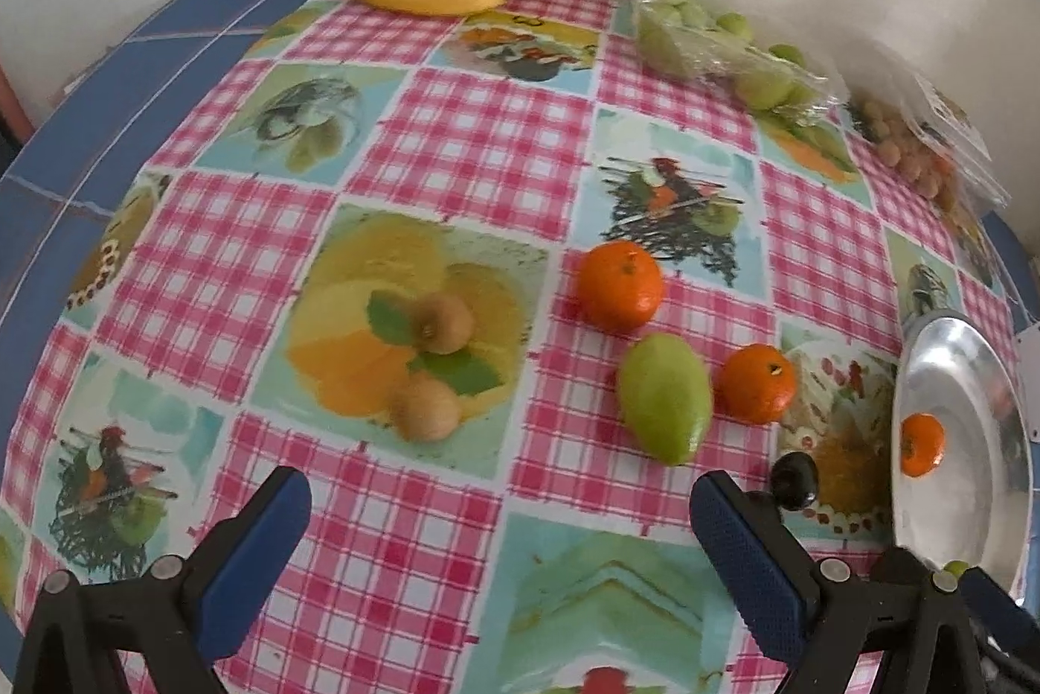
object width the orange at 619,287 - 3.7 cm
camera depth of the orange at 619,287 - 18.0 cm
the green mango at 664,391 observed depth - 16.1 cm
